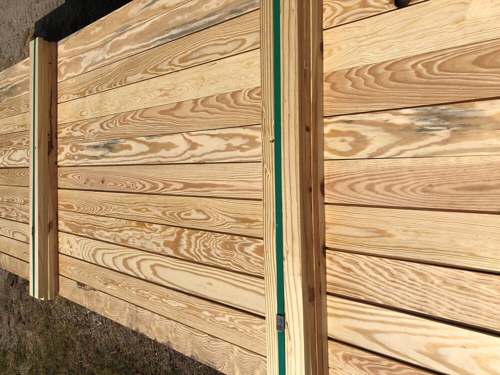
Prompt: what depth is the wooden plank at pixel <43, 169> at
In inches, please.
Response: Roughly 88.1 inches from the viewpoint.

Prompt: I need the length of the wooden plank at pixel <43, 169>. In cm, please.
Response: Looks like 114.0 centimeters.

